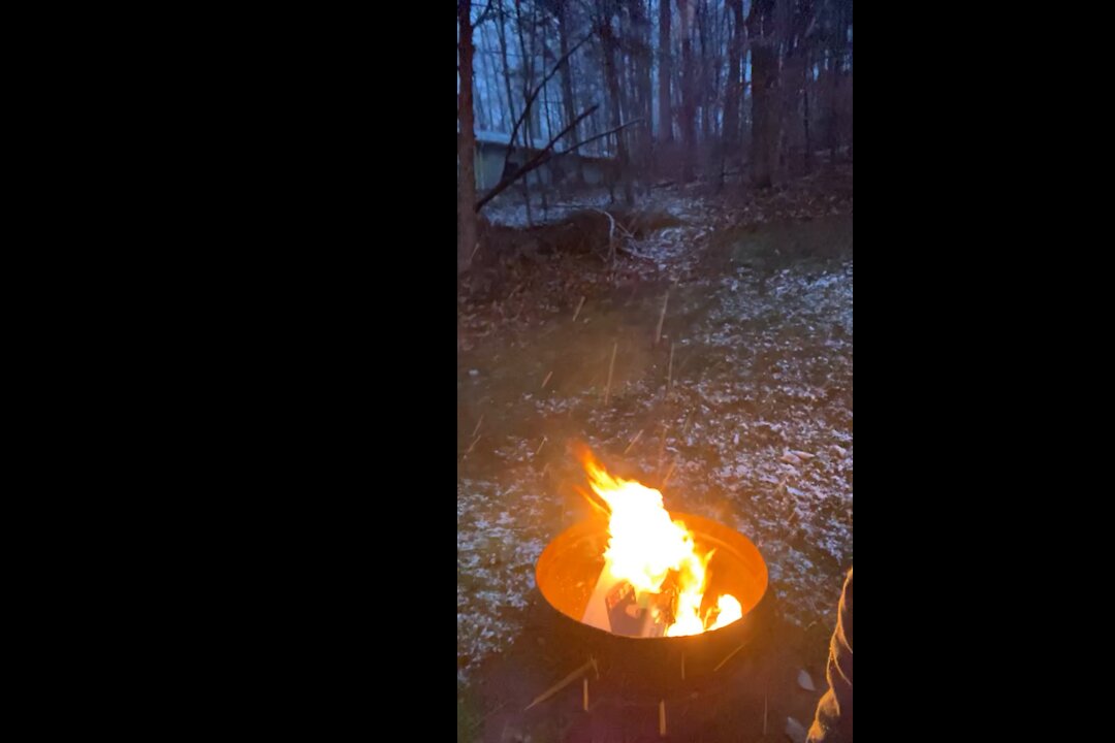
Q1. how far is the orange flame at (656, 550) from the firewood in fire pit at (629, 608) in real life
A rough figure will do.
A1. 0.2 m

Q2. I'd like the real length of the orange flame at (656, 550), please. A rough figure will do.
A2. 0.6 m

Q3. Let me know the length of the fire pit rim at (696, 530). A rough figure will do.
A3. 0.7 m

